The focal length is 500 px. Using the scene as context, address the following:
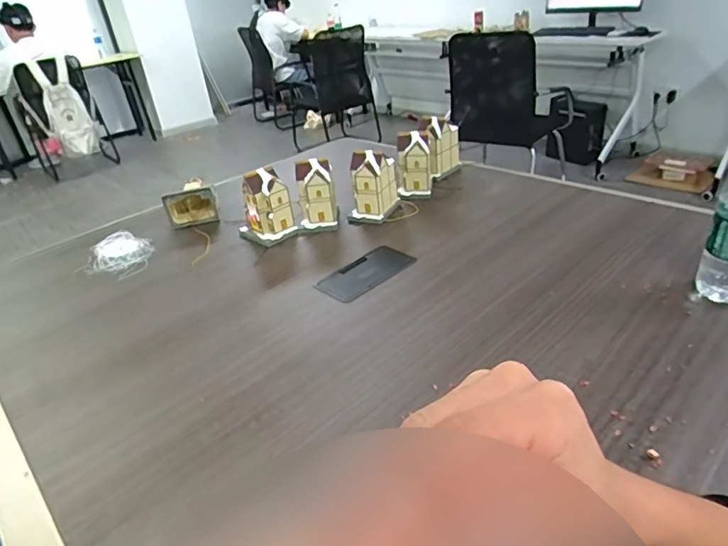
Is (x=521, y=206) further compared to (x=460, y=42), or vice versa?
(x=460, y=42)

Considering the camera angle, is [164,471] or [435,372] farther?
[435,372]

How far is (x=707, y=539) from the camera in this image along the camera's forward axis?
23.2cm

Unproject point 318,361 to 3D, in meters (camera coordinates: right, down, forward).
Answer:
(-0.058, 0.112, 0.631)

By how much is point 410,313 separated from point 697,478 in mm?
368

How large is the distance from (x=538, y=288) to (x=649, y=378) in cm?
21.1

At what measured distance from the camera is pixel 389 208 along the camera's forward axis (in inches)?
39.65

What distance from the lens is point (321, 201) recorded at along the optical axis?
3.040 ft

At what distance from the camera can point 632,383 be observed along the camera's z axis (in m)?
0.542

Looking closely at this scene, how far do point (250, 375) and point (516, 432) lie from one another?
49.9cm

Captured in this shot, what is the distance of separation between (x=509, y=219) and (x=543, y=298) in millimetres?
309

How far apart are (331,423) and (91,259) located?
2.147 ft

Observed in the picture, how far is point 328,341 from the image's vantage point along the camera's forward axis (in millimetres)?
661

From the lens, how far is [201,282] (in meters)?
0.836

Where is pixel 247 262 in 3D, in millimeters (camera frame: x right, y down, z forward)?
(-207, -20, 886)

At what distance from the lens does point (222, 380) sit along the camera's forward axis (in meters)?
0.624

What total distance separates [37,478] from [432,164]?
2.914 ft

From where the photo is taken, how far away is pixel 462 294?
70.9 cm

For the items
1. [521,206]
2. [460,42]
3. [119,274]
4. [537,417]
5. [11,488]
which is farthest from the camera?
[460,42]

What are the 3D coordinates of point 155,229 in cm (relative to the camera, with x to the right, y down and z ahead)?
(-43.5, -9.1, 103.2)

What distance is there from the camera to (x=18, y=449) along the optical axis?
54.8 centimetres

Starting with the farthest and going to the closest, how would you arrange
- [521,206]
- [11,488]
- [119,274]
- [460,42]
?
1. [460,42]
2. [521,206]
3. [119,274]
4. [11,488]

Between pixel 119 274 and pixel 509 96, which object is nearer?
pixel 119 274
